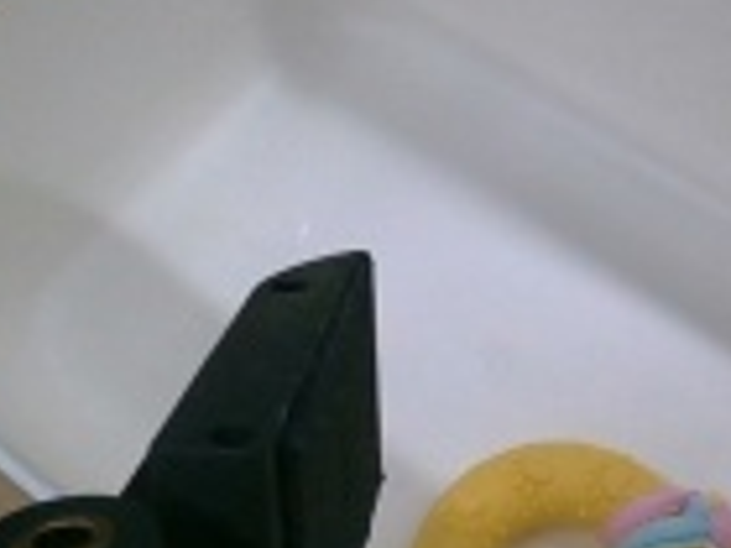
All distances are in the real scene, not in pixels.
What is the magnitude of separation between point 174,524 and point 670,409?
0.23 m

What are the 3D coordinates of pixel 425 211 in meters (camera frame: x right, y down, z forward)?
(0.018, -0.018, 0.324)

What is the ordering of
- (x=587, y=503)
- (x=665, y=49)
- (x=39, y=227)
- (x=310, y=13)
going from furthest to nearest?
(x=310, y=13) → (x=39, y=227) → (x=665, y=49) → (x=587, y=503)

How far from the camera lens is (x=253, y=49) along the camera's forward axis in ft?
1.14

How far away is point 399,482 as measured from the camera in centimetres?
28.6

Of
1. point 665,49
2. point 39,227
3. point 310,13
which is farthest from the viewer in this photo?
point 310,13

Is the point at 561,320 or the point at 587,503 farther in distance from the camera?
the point at 561,320

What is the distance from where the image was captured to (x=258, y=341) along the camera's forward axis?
9.1cm

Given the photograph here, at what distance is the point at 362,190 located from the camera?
33.1 cm

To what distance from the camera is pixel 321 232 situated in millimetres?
327

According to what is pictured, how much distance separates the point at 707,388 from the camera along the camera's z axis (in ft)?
0.93

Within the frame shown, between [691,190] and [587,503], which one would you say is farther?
[691,190]

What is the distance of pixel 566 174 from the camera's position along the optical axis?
0.32m

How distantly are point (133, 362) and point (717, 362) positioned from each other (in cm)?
15.5

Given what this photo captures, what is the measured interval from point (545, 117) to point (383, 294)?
7.1 cm

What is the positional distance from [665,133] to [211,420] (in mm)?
251

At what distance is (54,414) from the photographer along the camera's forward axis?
303 millimetres

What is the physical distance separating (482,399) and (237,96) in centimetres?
12.2

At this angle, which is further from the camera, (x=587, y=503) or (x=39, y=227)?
(x=39, y=227)

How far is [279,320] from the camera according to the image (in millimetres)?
94

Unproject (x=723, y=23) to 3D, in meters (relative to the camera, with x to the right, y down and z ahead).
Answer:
(0.086, -0.060, 0.265)

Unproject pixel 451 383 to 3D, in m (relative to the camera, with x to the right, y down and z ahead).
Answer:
(0.023, 0.029, 0.296)

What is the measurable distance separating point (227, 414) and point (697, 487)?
215mm
